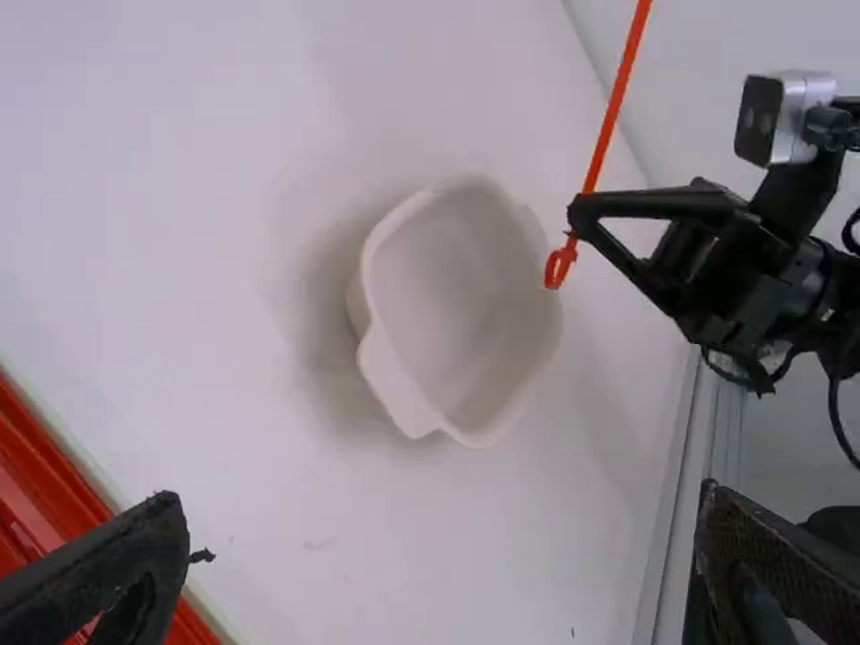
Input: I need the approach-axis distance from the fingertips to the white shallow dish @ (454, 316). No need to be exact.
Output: About 27 cm along the axis.
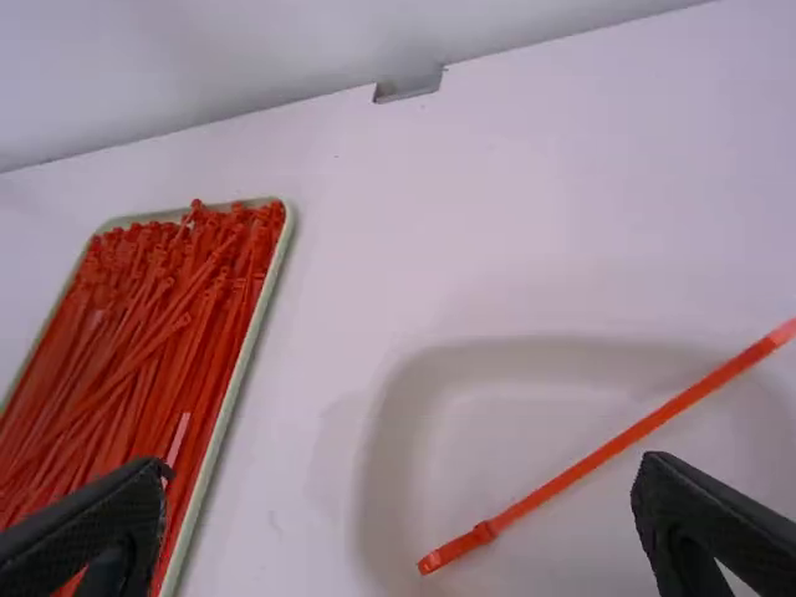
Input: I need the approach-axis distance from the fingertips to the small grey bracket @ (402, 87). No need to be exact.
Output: About 42 cm along the axis.
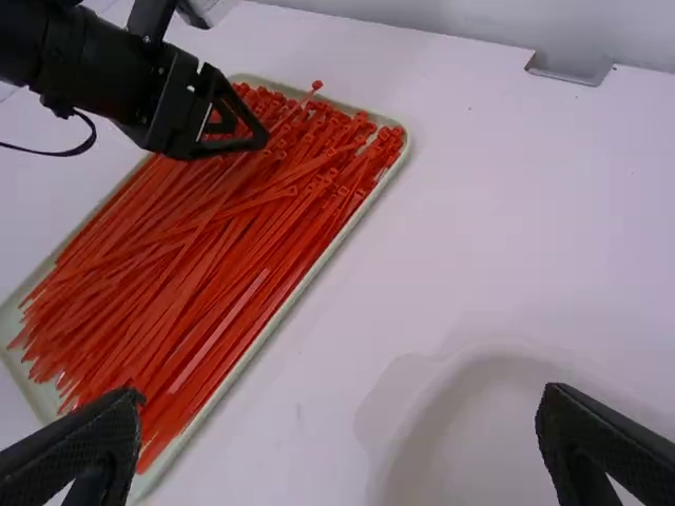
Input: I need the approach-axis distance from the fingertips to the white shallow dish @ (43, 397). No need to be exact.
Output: About 19 cm along the axis.
